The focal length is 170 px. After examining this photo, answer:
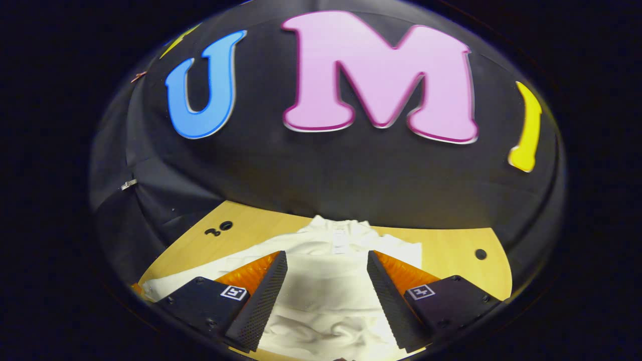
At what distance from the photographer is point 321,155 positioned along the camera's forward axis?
1.054 ft

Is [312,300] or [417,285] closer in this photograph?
[417,285]

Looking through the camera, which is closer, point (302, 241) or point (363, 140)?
point (363, 140)

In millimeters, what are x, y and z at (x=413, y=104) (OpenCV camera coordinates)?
(153, -154, 206)

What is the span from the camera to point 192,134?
30.6 cm

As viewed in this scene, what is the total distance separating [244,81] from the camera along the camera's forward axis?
0.23m

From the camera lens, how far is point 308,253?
0.36m

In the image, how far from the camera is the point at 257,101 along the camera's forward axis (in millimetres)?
260

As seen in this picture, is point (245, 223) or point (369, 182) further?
point (245, 223)

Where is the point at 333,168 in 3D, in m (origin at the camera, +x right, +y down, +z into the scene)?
(0.023, -0.040, 0.338)

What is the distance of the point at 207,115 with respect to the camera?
0.28 meters

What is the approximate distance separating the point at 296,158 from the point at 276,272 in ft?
0.90

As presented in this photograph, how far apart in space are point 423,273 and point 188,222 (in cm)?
79.1

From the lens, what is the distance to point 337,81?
0.693ft

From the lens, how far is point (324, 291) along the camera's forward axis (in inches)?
9.99

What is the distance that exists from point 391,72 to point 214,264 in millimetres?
635

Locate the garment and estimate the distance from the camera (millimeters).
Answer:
(326,281), 281 millimeters

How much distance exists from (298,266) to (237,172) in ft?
1.11
